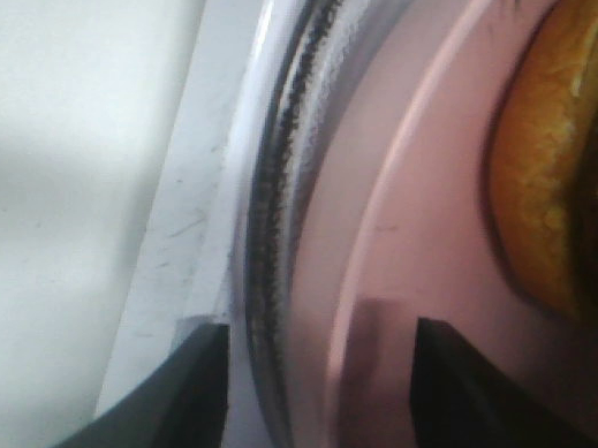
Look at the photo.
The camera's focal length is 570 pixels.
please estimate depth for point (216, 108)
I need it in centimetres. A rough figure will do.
About 12 centimetres from the camera.
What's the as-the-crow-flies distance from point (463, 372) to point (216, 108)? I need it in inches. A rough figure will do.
Estimated: 3 inches.
